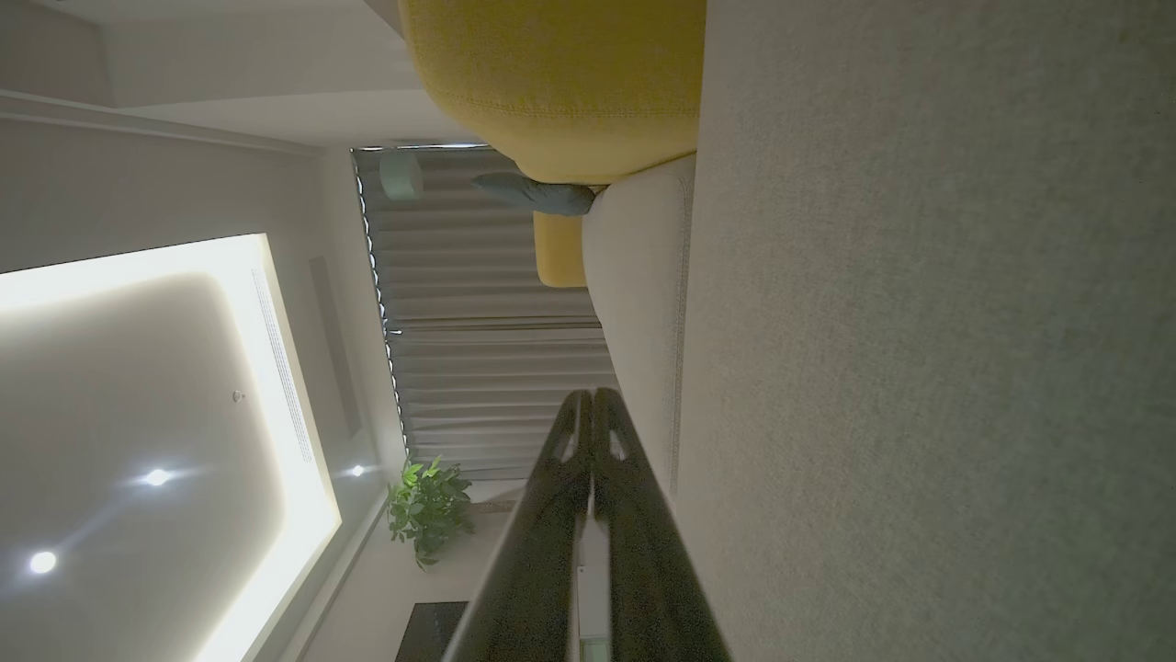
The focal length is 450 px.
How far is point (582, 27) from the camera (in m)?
0.457
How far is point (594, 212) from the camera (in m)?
1.772
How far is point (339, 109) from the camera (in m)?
1.936
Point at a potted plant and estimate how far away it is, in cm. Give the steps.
Pixel: (426, 499)
Endpoints: (391, 536), (461, 478)
Size in pixels = sqrt((461 - 391)^2 + (536 - 478)^2) = 91 px
Real size ≈ 68.7 cm
Depth = focal length * real size / size in pixels = 450 * 68.7 / 91 = 339.7 cm
